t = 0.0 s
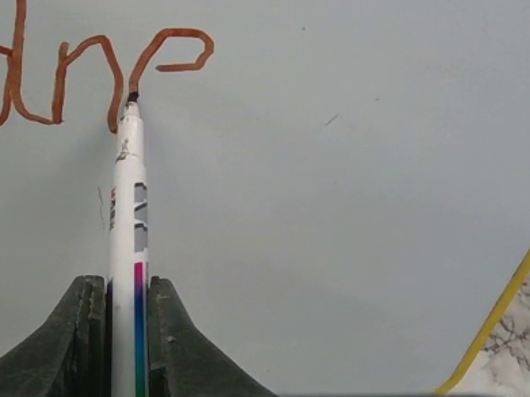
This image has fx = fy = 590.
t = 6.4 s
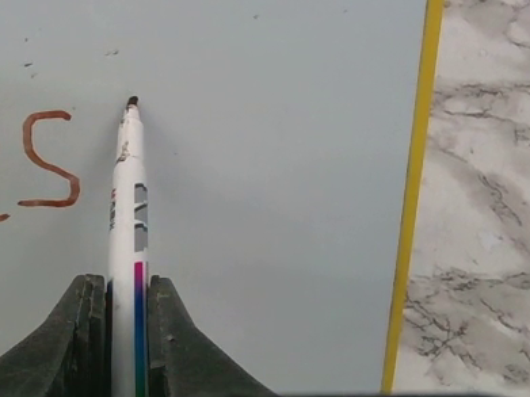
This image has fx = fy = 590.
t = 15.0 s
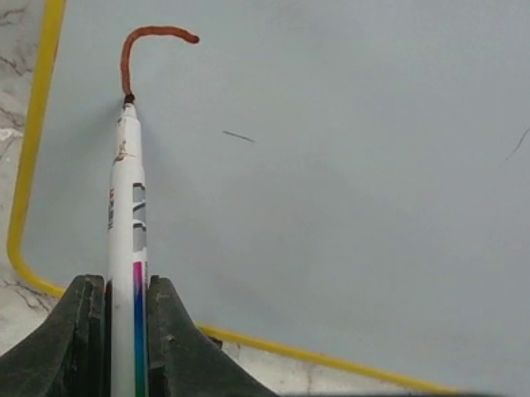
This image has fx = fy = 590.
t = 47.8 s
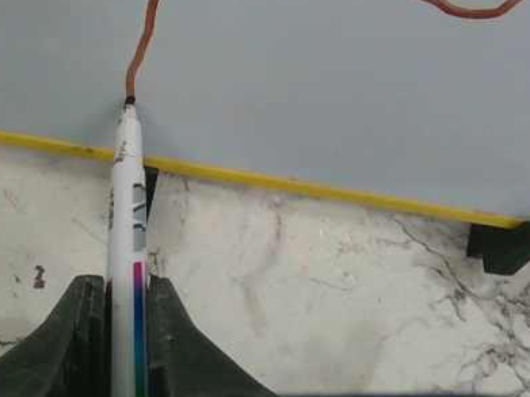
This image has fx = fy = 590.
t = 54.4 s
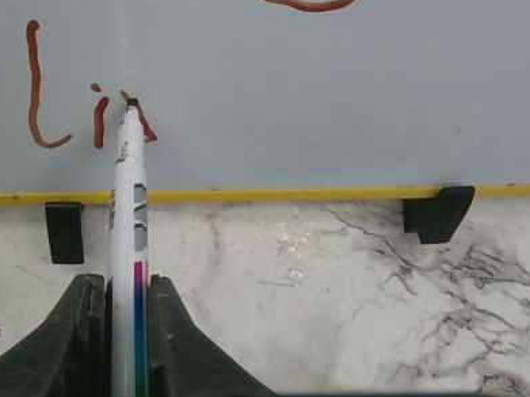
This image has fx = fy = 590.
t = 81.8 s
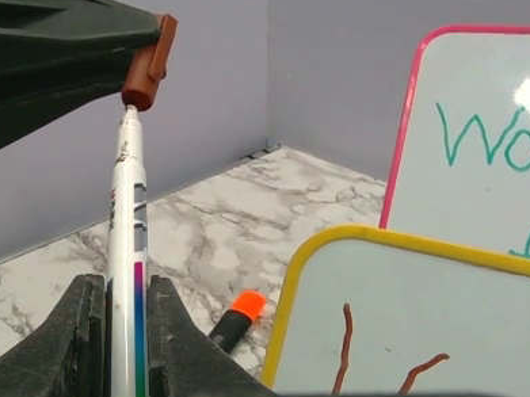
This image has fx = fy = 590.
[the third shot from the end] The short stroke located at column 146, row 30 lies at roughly 0.171 m from the camera.
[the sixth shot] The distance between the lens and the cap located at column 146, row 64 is 0.192 m.
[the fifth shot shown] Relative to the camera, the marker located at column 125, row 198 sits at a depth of 0.155 m.
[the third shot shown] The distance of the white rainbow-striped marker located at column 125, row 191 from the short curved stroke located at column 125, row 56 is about 0.050 m.
